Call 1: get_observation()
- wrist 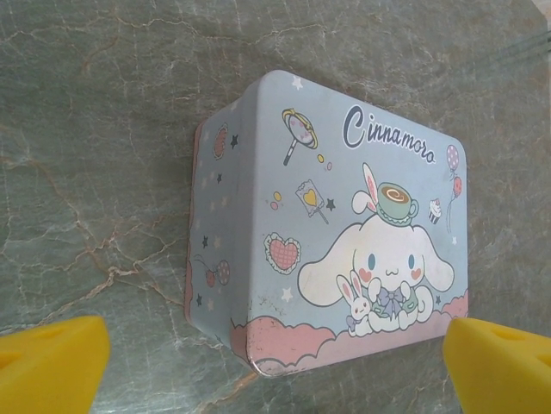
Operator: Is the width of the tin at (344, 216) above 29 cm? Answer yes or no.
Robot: no
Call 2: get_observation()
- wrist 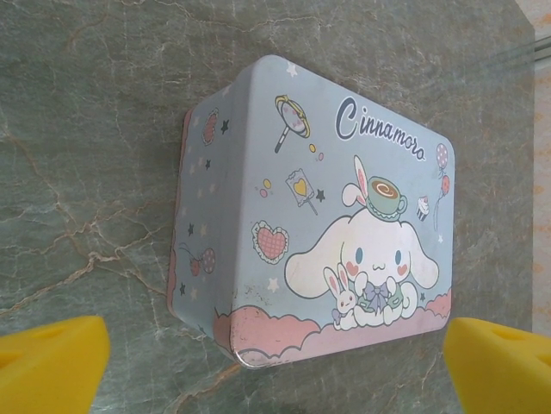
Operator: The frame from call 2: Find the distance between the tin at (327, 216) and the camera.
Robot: 15.8 cm
